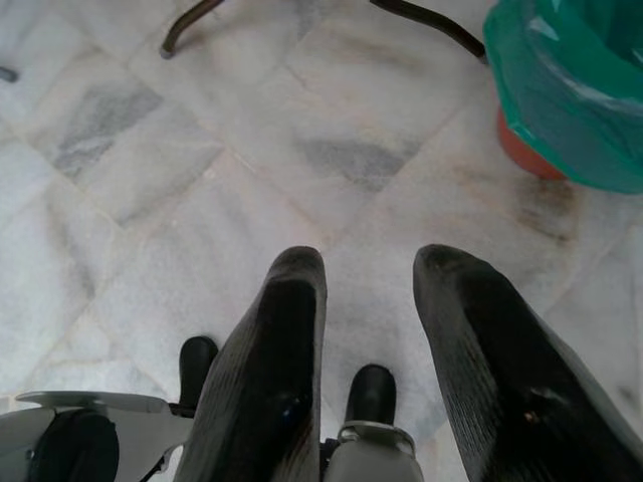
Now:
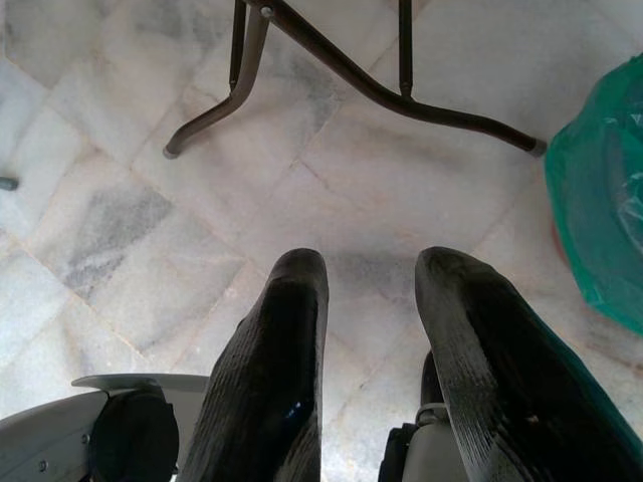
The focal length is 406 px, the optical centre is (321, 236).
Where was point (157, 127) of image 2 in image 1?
[155, 32]
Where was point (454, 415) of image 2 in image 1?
on the gripper
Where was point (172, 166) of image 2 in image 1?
[165, 65]
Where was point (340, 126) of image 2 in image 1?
[320, 35]
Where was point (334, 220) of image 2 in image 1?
[308, 113]
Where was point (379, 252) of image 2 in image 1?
[346, 141]
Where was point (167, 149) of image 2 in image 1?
[163, 47]
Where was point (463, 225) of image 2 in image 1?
[421, 120]
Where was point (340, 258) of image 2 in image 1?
[311, 145]
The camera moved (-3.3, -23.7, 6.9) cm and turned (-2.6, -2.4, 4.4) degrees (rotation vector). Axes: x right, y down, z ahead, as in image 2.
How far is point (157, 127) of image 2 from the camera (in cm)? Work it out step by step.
Match in image 1: (155, 32)
Lens distortion: small
Without the rotation = (155, 32) rotated by (2.6, 2.4, -4.4) degrees = (155, 25)
Shift in y = 25 - 127 = -102 px
Pixels from centre = 25 - 236 = -211 px
Depth = (focal length × move down - pixels from centre × move ahead) / shift = (406 × (-23.7) - (-211) × 6.9) / (-102) = (-9622.2 - (-1455.9)) / (-102) = -8166.3 / (-102) = 80.1 cm
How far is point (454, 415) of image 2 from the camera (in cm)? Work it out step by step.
Match in image 1: it moves with the camera, so can't triangulate
Depth ≈ 7.6 cm
